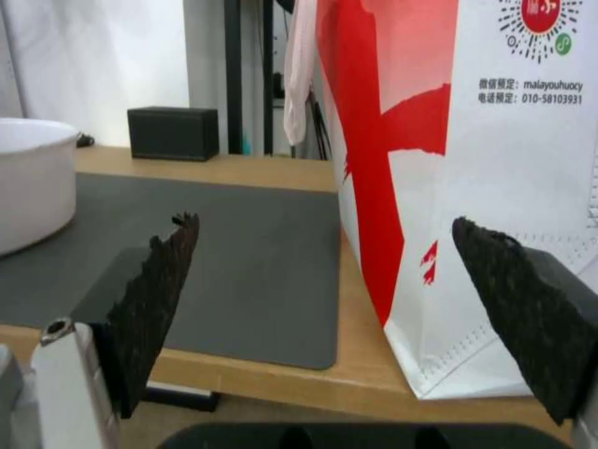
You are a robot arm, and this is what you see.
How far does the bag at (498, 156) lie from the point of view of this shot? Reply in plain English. It's about 19.2 centimeters away.
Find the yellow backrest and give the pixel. I can't spot any yellow backrest.
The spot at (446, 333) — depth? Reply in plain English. Roughly 23.0 centimeters.
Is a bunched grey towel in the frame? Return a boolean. false
